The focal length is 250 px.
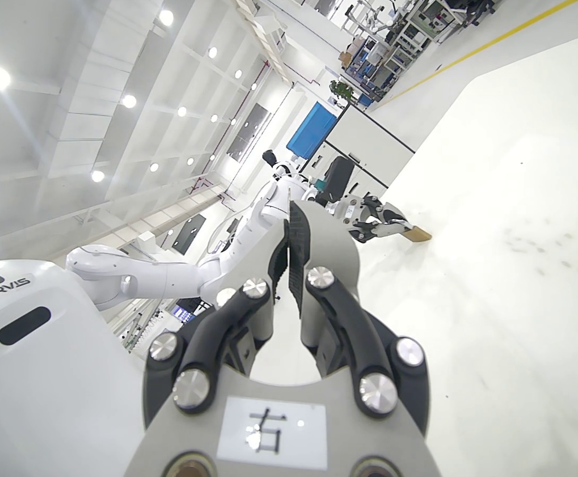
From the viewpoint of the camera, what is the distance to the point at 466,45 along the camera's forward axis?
9.776ft

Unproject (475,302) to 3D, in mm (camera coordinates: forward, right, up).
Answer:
(274, 197, -66)

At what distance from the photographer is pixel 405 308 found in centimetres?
37.1

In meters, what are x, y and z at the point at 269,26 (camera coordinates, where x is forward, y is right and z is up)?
(4.311, -0.318, 3.918)

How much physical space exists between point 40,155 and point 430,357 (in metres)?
4.20

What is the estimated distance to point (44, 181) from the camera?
2.93 metres

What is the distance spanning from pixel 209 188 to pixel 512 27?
18.292ft

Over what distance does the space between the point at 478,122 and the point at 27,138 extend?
4023 millimetres

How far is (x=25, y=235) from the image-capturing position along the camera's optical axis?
3.11 metres

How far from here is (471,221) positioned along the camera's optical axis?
33.9 cm

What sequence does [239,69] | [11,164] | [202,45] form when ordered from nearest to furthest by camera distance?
1. [11,164]
2. [202,45]
3. [239,69]

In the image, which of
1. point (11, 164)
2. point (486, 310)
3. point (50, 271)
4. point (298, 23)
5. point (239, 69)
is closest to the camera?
point (486, 310)

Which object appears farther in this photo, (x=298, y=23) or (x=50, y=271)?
(x=298, y=23)

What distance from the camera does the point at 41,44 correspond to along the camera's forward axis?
2.07 meters

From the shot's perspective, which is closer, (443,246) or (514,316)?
(514,316)

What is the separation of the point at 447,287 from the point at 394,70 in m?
6.24

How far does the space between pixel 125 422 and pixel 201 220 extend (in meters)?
5.67

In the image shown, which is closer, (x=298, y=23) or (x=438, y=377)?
(x=438, y=377)

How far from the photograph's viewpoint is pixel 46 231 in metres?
3.36

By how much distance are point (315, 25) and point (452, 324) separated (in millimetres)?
5836

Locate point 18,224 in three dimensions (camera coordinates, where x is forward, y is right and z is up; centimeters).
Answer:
(294.4, -348.1, 16.3)

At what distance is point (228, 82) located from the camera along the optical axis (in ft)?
17.14

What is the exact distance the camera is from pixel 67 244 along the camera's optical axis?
386.3 cm
